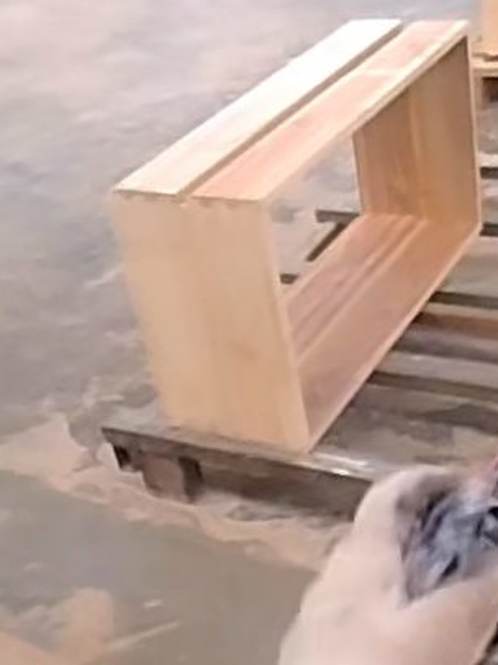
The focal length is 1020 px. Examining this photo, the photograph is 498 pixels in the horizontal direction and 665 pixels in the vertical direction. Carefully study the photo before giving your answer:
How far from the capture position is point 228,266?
4.228 ft

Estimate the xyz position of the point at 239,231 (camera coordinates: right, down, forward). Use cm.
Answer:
(-1.0, -12.1, 124.0)

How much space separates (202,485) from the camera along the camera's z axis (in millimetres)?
1634

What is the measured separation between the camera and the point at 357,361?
1.584 metres

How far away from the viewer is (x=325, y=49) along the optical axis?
67.83 inches

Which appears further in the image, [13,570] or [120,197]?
[13,570]

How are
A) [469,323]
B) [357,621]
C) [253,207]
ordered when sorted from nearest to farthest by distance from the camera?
[357,621]
[253,207]
[469,323]

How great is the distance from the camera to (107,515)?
1635 millimetres

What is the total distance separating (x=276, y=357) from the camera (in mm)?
1332

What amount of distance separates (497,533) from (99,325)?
70.55 inches

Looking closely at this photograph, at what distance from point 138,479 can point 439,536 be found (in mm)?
1313

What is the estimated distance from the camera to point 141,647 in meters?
1.273

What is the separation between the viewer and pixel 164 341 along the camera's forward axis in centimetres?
143.4

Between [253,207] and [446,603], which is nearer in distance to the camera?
[446,603]

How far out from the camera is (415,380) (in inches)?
61.79

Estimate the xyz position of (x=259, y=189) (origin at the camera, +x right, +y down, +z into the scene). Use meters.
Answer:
(0.014, -0.172, 1.238)

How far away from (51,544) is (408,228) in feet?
2.828

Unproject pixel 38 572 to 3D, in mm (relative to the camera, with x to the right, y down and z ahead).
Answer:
(-307, 351, 1507)

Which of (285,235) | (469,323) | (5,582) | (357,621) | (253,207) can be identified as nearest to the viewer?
(357,621)

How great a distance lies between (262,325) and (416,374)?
1.172ft

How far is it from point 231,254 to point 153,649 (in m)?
0.501

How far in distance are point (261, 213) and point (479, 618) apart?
889mm

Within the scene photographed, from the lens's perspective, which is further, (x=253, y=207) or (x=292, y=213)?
(x=292, y=213)
